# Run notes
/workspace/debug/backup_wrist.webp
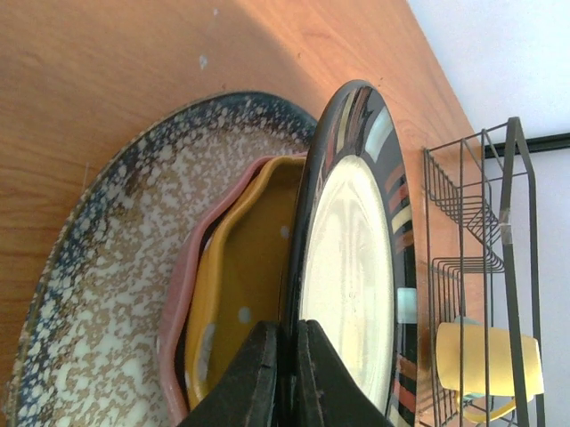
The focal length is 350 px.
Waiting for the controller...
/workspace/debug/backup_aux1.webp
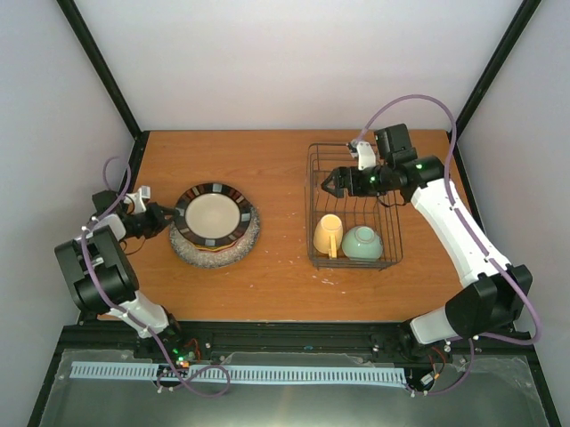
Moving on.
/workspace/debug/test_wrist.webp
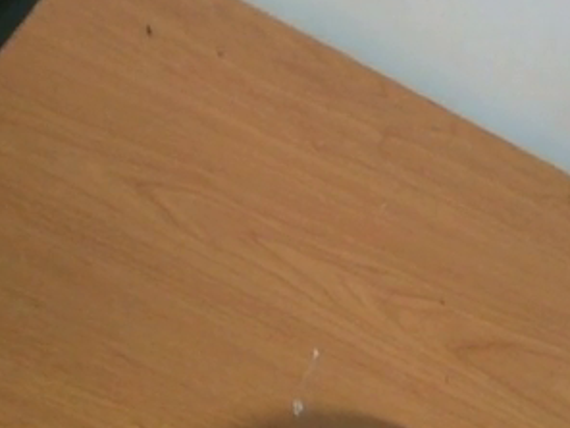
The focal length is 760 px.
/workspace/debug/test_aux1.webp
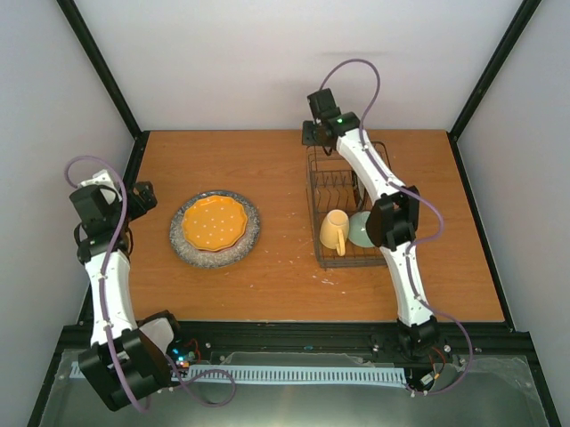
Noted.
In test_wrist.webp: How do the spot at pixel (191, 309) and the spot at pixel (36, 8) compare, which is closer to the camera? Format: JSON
{"estimate": "spot at pixel (191, 309)"}
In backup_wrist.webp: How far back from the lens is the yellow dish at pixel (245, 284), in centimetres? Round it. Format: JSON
{"estimate_cm": 15}
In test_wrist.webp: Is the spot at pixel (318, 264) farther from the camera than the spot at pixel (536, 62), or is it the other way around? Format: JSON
{"estimate": "spot at pixel (536, 62)"}
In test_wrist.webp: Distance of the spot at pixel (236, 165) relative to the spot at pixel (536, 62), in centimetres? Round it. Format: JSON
{"estimate_cm": 24}
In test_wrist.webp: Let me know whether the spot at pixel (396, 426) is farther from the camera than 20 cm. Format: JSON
{"estimate": true}
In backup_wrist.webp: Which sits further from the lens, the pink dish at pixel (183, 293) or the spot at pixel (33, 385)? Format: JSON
{"estimate": "pink dish at pixel (183, 293)"}
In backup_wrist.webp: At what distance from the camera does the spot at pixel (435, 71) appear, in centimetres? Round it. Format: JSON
{"estimate_cm": 58}
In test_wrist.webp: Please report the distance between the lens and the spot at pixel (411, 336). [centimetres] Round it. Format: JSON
{"estimate_cm": 43}
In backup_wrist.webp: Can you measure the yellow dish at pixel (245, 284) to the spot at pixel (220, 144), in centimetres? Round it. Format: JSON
{"estimate_cm": 8}
